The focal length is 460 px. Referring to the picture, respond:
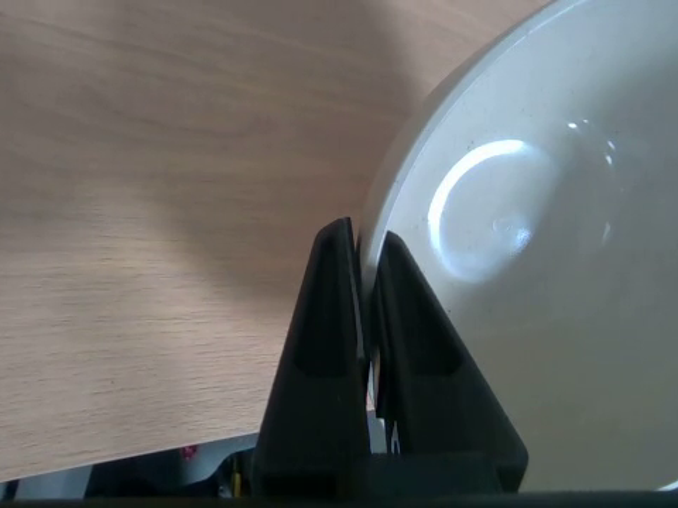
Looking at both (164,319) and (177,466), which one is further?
(177,466)

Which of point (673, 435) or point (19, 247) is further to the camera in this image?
point (673, 435)

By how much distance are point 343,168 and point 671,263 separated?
0.14 meters

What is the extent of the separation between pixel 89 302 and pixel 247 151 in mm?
61

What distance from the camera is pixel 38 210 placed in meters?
0.11

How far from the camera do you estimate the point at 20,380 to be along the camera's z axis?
11.0 cm

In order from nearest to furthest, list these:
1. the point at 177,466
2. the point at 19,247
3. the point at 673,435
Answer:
the point at 19,247 → the point at 673,435 → the point at 177,466

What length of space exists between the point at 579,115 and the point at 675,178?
47 millimetres

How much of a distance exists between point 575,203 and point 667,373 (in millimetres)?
76

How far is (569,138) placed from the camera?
16.6 centimetres

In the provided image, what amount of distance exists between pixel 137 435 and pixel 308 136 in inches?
4.07

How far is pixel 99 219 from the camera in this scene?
0.12 meters

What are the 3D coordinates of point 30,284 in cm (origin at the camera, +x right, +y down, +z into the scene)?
(-7.6, 0.7, 11.0)

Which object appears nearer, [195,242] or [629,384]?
[195,242]

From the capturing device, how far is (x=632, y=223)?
0.596 ft

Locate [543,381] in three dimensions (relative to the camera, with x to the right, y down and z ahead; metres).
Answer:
(0.080, 0.050, 0.182)

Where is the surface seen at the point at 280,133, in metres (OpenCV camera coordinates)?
(-0.018, -0.038, 0.144)

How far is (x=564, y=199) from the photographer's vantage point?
179 millimetres

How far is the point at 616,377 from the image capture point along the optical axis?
18.5 centimetres

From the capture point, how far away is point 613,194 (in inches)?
7.01

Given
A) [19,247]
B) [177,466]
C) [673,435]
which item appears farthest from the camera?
[177,466]

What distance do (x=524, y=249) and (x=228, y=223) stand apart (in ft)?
0.38

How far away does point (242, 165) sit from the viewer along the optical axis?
138 millimetres
